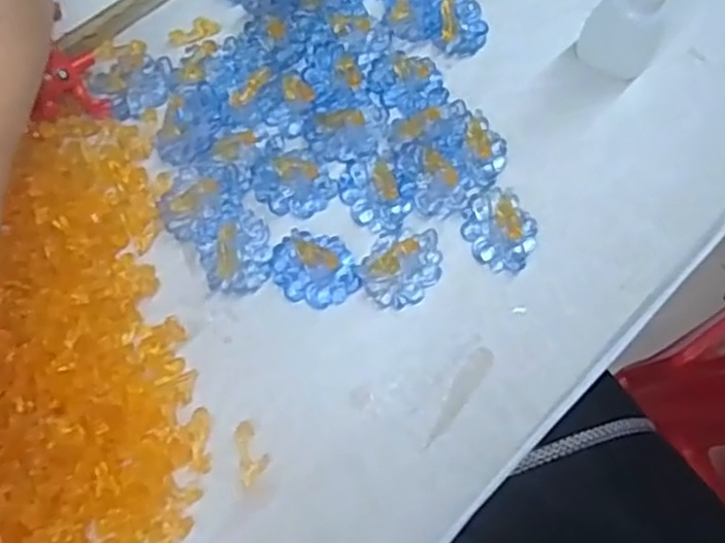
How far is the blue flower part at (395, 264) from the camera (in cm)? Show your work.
Endpoints: (359, 269), (441, 269)
Real size ~ 3.5 cm
Apparent size = 441 - 359 = 82 px
Focal length ~ 760 px
Depth = focal length * real size / apparent size = 760 * 3.5 / 82 = 32.4 cm
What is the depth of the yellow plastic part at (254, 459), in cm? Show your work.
Endpoints: (244, 421), (254, 486)
Real size ~ 2.6 cm
Apparent size = sqrt((254 - 244)**2 + (486 - 421)**2) = 66 px
Depth = focal length * real size / apparent size = 760 * 2.6 / 66 = 29.9 cm
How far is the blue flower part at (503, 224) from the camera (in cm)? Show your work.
Endpoints: (474, 199), (524, 267)
Real size ~ 3.7 cm
Apparent size = sqrt((524 - 474)**2 + (267 - 199)**2) = 84 px
Depth = focal length * real size / apparent size = 760 * 3.7 / 84 = 33.5 cm
